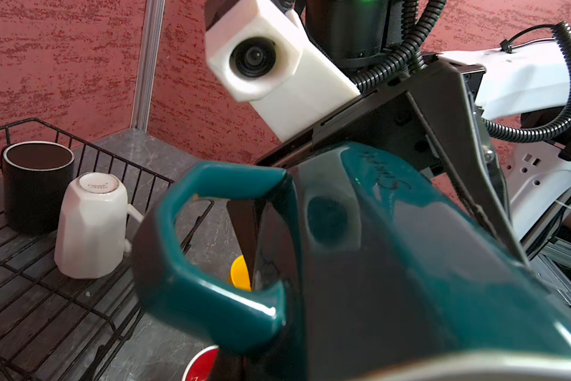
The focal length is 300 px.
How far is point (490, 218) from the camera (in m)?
0.095
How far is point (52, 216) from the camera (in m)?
0.425
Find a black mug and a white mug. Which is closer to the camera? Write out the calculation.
Black mug: pixel (37, 164), depth ~ 41.7 cm
White mug: pixel (91, 249), depth ~ 37.1 cm
Comparison: 37.1 < 41.7
Closer: white mug
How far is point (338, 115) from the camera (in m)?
0.157
